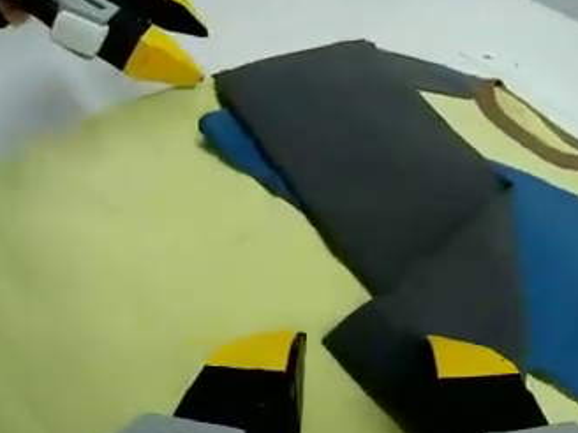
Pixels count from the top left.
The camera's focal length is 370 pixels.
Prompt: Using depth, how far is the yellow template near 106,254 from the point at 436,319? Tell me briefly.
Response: Roughly 13.6 cm in a straight line.

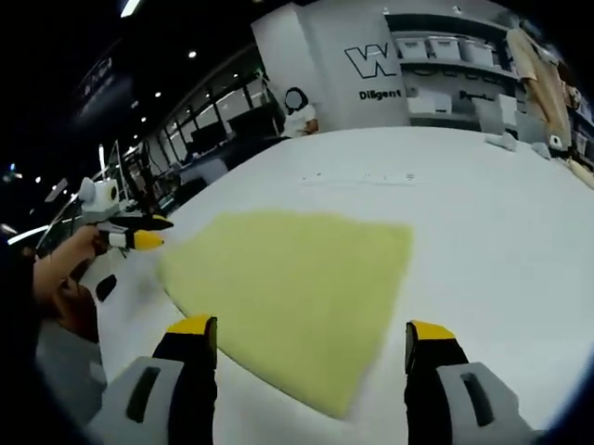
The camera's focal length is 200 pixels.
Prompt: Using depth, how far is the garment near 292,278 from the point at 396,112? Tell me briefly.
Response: Roughly 251.1 cm in a straight line.

